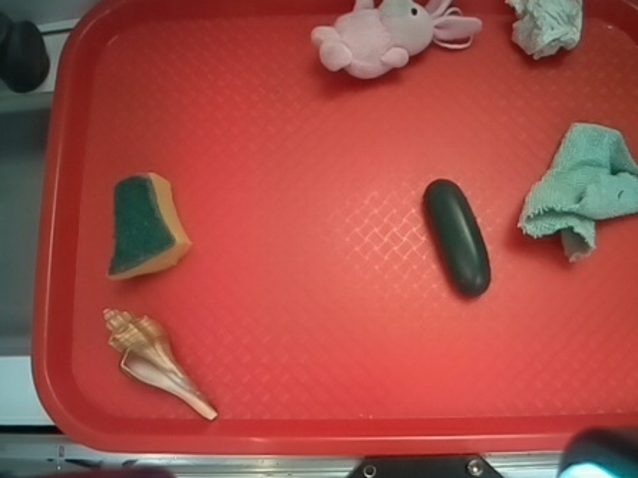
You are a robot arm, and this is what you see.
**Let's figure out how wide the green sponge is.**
~4.4 cm

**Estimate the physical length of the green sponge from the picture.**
~6.4 cm

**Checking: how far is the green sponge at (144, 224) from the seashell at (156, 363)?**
~8.8 cm

